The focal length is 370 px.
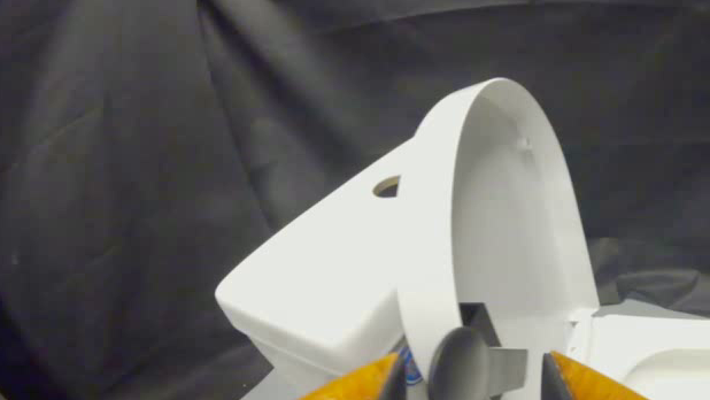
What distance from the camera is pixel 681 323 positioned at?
360 mm

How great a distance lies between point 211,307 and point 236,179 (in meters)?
0.468

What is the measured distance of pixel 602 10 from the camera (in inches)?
22.87

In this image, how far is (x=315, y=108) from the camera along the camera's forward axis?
1.037m

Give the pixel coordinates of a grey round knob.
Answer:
(462, 374)

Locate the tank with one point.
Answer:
(323,277)

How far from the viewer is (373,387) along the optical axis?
11.8cm

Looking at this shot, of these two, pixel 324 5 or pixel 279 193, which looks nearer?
pixel 324 5

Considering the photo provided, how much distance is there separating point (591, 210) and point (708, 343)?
2.124 feet

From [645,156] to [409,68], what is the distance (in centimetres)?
67.0

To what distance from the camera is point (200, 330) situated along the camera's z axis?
1.067 metres

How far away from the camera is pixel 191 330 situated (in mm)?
1046

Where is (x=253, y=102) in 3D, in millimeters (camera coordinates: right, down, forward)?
(-338, -338, 1096)

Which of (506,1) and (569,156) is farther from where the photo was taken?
(569,156)

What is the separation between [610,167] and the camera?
2.604 ft

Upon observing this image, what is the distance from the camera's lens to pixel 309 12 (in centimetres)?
88.5

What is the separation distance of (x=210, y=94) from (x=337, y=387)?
1.141 m

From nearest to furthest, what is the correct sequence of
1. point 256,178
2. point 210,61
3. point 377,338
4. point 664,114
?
point 377,338 < point 664,114 < point 210,61 < point 256,178

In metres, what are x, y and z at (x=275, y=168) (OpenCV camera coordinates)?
(-0.264, -0.115, 1.178)
